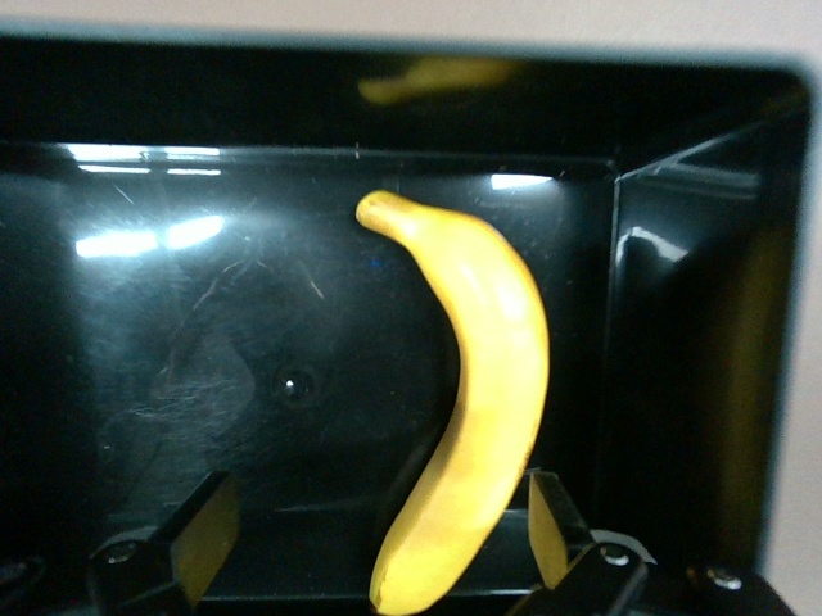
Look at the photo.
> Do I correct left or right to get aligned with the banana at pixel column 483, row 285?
right
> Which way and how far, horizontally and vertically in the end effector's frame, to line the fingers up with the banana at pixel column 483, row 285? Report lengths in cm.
3.7 right / 7.0 up
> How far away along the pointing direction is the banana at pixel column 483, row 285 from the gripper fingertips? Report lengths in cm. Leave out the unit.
3.8
